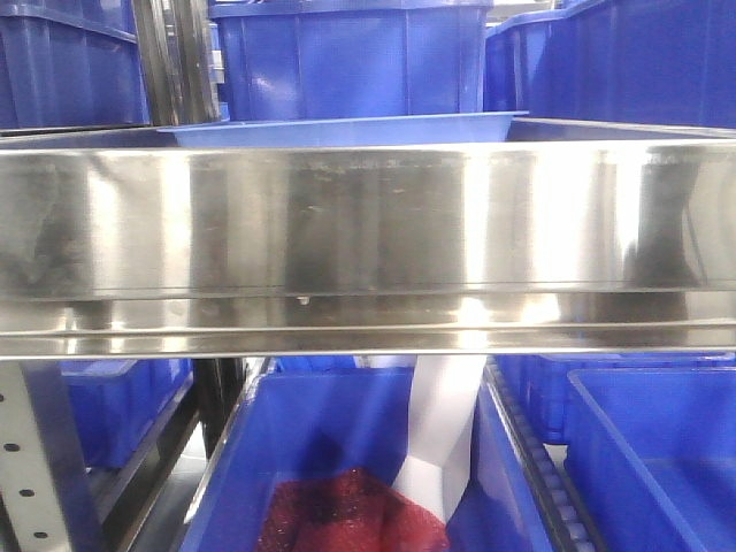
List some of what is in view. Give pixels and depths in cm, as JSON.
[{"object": "blue plastic tray", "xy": [444, 129], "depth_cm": 49.0}, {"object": "perforated grey shelf upright", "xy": [37, 409], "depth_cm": 45.4}, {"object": "roller conveyor rail", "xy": [531, 454], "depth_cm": 98.3}, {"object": "dark metal shelf post", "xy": [174, 36], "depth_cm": 95.8}]
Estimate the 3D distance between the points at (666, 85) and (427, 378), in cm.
49.9
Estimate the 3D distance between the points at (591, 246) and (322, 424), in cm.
70.2
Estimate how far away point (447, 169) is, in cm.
25.1
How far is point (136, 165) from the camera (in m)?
0.251
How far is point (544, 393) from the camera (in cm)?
99.0
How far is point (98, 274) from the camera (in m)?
0.262
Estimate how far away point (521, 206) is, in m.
0.255
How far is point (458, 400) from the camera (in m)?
0.828
